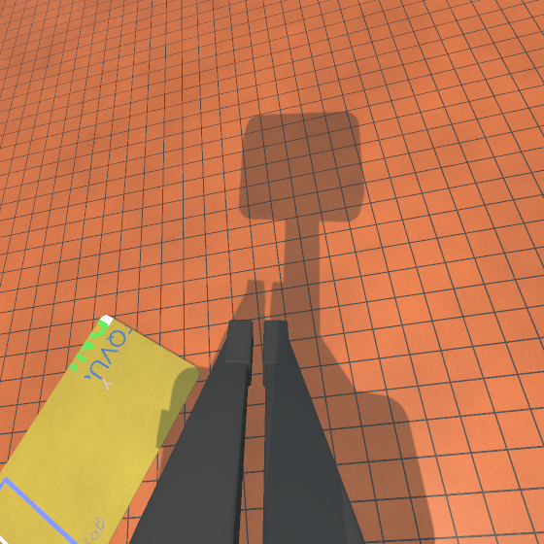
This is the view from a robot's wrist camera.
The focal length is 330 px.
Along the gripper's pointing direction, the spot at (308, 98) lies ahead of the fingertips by 11.9 centimeters.
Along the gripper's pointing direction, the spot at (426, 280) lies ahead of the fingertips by 2.7 centimeters.
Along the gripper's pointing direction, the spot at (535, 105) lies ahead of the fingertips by 8.9 centimeters.
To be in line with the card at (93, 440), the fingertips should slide 6.4 centimeters to the left.
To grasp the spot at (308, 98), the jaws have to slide right.
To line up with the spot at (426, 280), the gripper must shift right.
